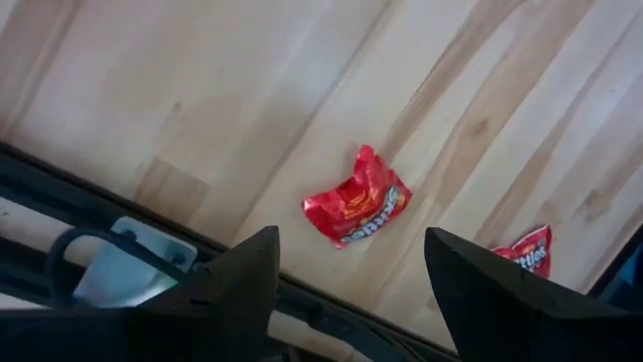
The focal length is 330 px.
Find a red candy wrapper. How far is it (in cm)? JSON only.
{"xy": [349, 211], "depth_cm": 22.6}
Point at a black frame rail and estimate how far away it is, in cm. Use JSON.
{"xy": [38, 186], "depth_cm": 17.8}
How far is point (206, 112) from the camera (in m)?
0.207
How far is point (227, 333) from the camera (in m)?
0.063
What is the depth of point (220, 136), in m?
0.214
